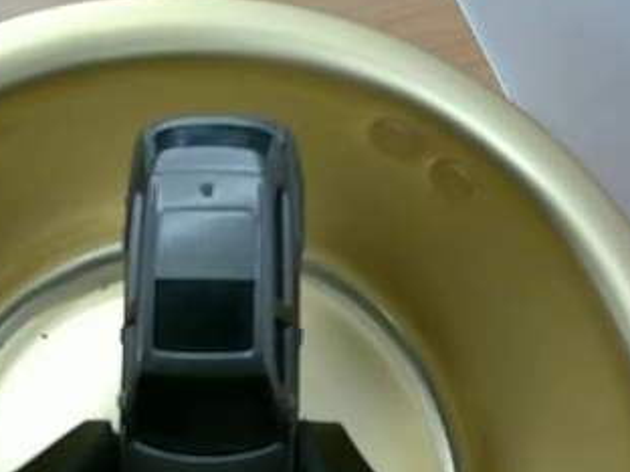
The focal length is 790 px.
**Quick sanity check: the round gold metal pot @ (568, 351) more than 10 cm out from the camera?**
yes

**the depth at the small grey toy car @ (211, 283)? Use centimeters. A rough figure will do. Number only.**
11

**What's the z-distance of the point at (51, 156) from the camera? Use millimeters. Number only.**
153

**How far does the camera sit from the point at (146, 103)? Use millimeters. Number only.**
149

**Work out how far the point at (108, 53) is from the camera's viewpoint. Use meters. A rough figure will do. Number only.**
0.13

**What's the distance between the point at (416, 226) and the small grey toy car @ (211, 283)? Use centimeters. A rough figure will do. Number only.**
7

